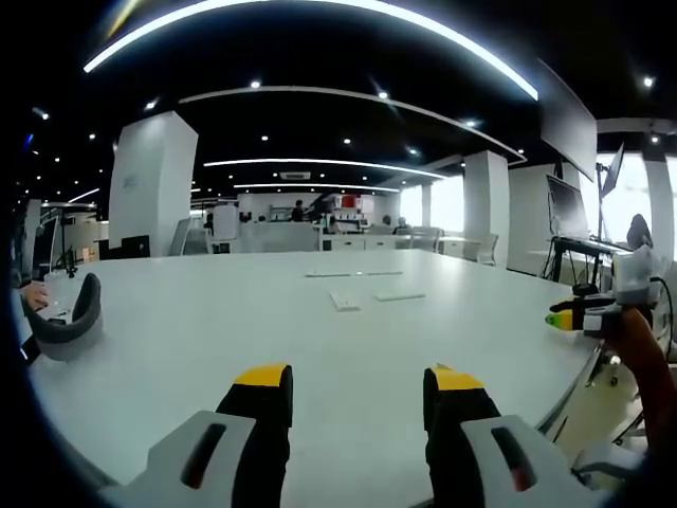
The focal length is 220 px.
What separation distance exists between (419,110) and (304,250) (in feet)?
8.868

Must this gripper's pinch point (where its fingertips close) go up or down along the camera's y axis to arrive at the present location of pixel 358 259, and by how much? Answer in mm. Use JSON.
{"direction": "up", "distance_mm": 54}

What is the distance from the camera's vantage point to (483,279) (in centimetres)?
58.9

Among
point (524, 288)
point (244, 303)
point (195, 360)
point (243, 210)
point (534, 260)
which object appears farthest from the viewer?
point (243, 210)

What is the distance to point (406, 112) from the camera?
9.934ft

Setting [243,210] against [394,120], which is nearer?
[394,120]

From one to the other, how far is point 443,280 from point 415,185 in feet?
19.716

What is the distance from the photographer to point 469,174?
406.9cm

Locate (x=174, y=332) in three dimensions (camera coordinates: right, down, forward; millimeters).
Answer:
(-259, 104, 235)

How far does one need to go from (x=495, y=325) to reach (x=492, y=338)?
1.92 inches

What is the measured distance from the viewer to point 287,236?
4.275ft

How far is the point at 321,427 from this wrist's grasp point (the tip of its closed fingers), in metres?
0.076

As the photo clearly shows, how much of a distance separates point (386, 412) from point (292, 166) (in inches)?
228.37

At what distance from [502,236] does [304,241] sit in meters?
4.100

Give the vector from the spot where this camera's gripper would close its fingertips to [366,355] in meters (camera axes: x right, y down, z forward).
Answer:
(0.018, 0.057, 0.114)

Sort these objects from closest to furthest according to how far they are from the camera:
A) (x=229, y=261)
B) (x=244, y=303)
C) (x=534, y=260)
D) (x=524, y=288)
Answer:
(x=244, y=303)
(x=524, y=288)
(x=229, y=261)
(x=534, y=260)

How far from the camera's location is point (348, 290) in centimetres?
49.5

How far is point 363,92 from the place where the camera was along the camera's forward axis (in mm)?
2455

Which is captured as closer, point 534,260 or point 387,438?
point 387,438

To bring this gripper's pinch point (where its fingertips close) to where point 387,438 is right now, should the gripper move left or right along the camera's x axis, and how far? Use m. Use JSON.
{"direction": "right", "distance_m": 0.027}

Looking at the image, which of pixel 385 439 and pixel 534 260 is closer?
pixel 385 439

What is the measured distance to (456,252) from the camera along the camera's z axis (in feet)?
10.205

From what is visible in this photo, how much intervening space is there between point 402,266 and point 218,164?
18.137 feet

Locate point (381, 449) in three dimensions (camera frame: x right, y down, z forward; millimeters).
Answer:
(19, 127, 111)

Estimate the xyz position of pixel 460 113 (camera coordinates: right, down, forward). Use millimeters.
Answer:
(1715, -2339, 2709)

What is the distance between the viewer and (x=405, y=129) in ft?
11.980

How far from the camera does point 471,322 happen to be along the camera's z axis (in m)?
0.313
